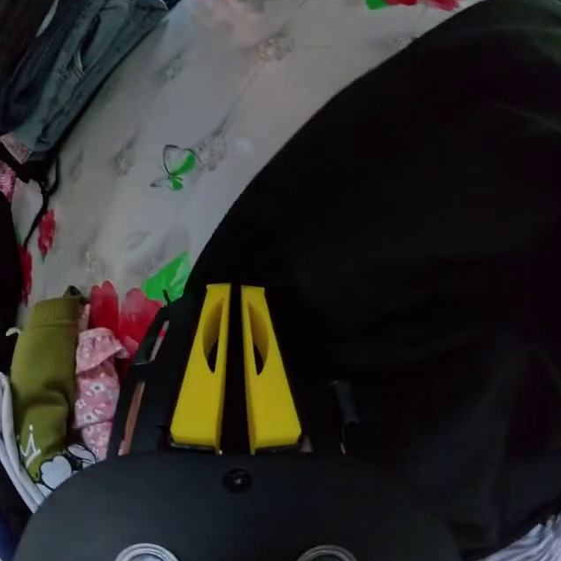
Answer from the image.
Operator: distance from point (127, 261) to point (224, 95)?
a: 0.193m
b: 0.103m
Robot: a
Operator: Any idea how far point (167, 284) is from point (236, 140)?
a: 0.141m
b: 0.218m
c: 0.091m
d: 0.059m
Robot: a
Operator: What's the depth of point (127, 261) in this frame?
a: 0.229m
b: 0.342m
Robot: a
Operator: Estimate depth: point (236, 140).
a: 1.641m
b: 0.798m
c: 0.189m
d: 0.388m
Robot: c
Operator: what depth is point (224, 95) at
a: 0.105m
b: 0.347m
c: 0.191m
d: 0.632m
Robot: c
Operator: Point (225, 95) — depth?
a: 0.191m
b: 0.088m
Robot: a
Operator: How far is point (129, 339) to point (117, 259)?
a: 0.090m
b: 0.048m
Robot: a
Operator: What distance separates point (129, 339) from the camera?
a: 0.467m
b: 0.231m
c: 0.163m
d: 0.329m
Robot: b
